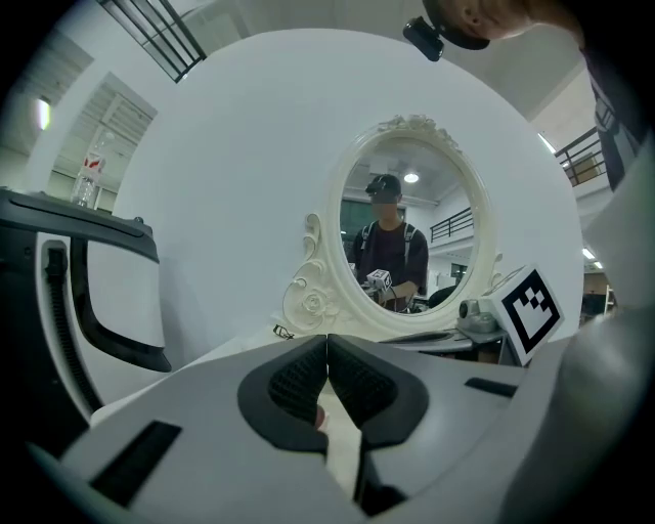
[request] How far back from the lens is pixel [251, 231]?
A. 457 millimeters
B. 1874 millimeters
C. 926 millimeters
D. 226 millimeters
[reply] A. 457 millimeters
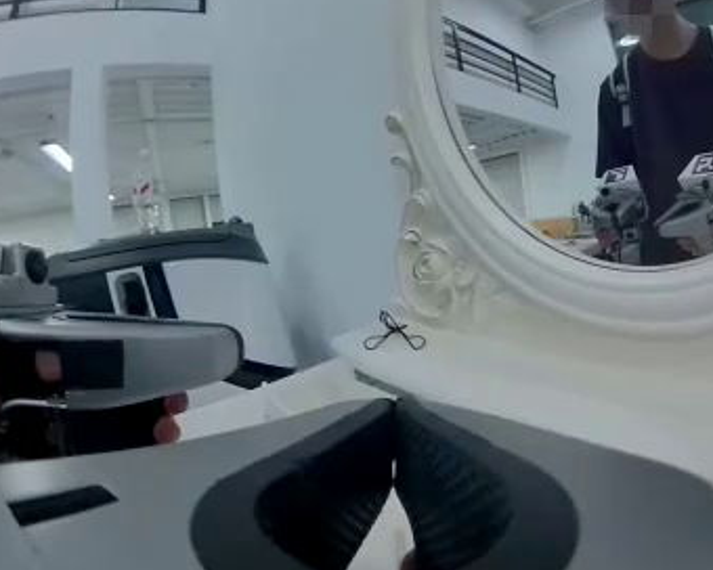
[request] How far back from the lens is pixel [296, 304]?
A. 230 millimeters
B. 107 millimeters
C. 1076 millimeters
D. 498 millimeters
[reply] C. 1076 millimeters
